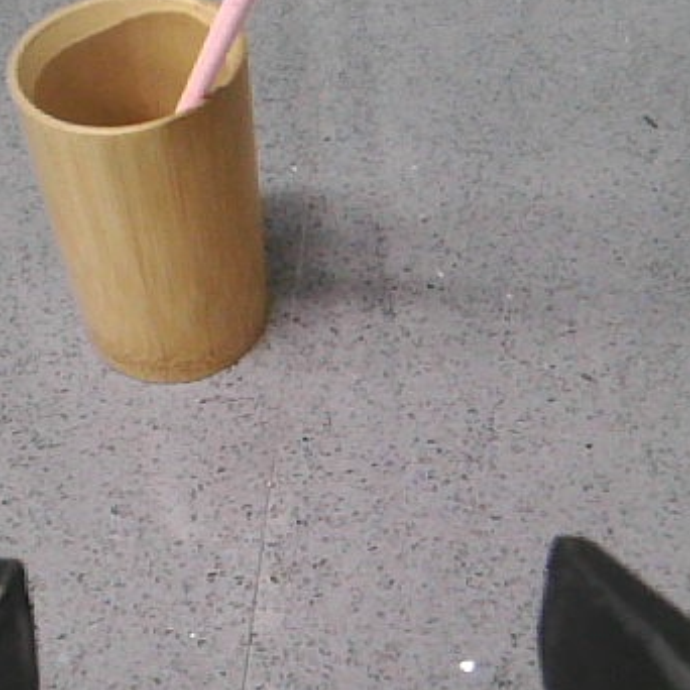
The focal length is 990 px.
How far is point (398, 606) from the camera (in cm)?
34.0
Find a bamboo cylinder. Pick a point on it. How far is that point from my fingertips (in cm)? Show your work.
Where the fingertips would meet: pixel (305, 624), depth ≈ 11.7 cm
Bamboo cylinder: pixel (150, 188), depth ≈ 32.3 cm
Forward = object depth - fingertip depth = 32.3 - 11.7 = 20.6 cm
Right of the fingertips ≈ -4.5 cm
Down from the fingertips ≈ -8.5 cm
Distance = sqrt(forward^2 + right^2 + down^2) = sqrt(20.6^2 + (-4.5)^2 + (-8.5)^2) = 22.7 cm
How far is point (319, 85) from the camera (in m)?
0.535
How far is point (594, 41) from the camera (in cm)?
54.9
